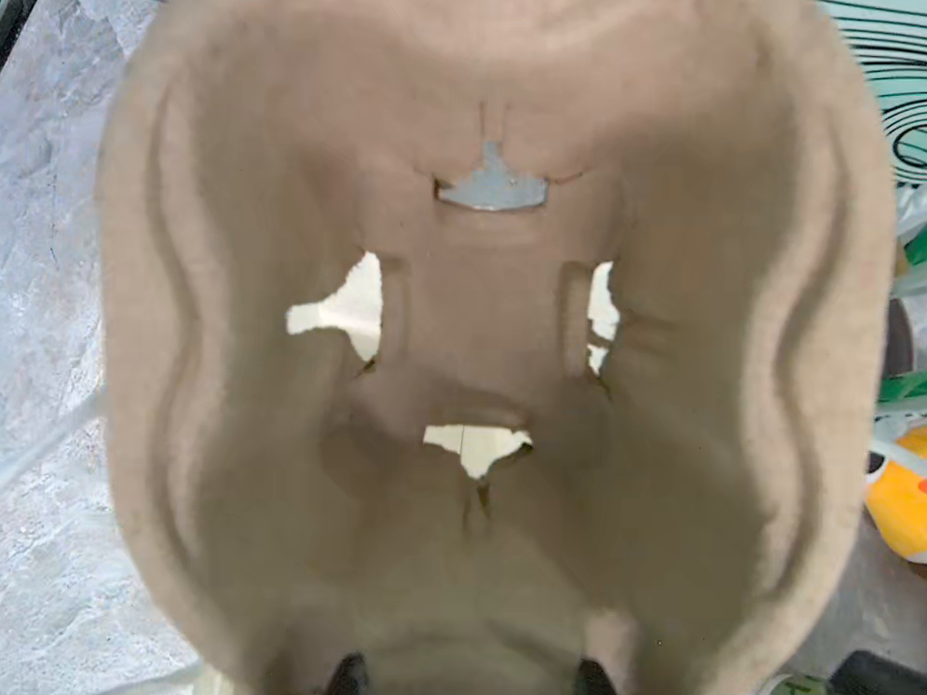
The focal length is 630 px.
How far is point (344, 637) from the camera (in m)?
0.09
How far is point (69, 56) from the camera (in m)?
0.46
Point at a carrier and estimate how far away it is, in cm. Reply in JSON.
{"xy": [450, 141], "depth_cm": 10.9}
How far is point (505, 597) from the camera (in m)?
0.09
